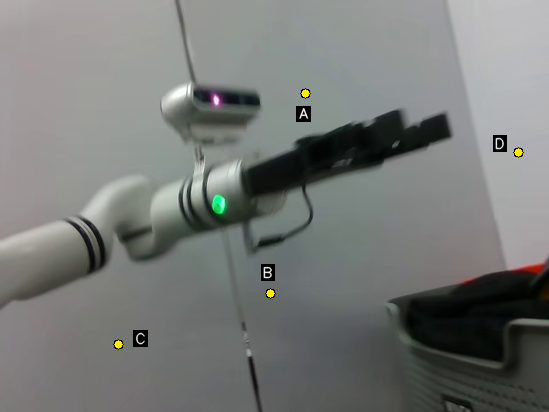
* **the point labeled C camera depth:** 67.2 cm
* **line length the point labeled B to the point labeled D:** 40.2 cm
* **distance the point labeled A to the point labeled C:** 43.3 cm
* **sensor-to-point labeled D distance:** 73.8 cm
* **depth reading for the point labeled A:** 76.9 cm
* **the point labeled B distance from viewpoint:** 72.3 cm
